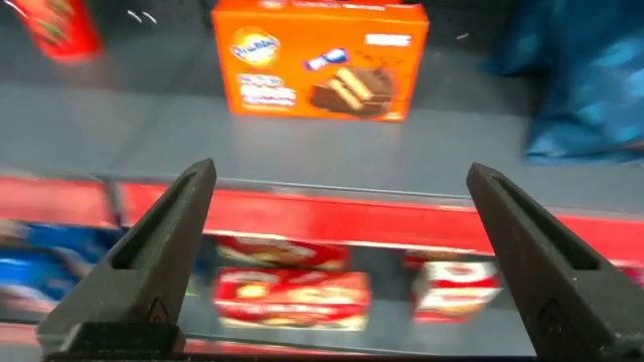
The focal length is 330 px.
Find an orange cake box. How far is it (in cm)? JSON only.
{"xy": [320, 56], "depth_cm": 29.9}
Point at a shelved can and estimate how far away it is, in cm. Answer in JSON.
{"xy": [56, 19], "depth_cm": 37.6}
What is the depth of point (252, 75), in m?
0.31
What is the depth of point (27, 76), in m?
0.38
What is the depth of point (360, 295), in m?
0.55
